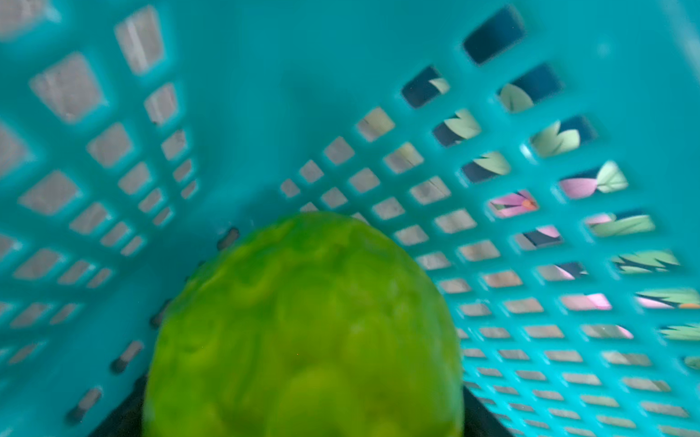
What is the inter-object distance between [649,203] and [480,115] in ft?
0.113

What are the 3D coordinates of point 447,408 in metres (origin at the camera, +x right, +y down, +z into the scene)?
(0.020, 0.037, 0.069)

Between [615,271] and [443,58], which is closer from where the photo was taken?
[443,58]

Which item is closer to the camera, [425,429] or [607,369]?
[425,429]

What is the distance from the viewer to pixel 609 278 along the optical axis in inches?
3.26

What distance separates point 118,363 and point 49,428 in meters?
0.021

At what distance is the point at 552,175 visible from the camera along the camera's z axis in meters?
0.069

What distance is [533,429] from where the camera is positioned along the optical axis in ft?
0.461

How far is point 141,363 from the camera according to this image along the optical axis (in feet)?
0.289

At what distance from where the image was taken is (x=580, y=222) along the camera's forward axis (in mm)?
76

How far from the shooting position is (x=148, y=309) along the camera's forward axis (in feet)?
0.295

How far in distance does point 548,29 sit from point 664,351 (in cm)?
8.5

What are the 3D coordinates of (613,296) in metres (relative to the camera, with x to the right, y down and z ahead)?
(0.064, 0.018, 0.086)

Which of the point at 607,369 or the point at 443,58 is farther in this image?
the point at 607,369

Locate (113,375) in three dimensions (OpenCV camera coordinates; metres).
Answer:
(-0.071, 0.044, 0.084)

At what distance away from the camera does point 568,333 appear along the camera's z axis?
100 millimetres

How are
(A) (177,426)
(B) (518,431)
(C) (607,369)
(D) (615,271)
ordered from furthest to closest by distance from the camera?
(B) (518,431) > (C) (607,369) > (D) (615,271) > (A) (177,426)

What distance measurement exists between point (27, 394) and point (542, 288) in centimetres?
14.4

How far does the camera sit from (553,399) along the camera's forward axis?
0.408 feet

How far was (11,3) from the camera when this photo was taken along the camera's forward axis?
78 mm

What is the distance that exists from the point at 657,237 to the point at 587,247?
1.1 cm

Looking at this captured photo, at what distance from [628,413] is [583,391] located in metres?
0.012

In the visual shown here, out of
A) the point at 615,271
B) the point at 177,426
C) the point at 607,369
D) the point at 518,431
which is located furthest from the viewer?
the point at 518,431
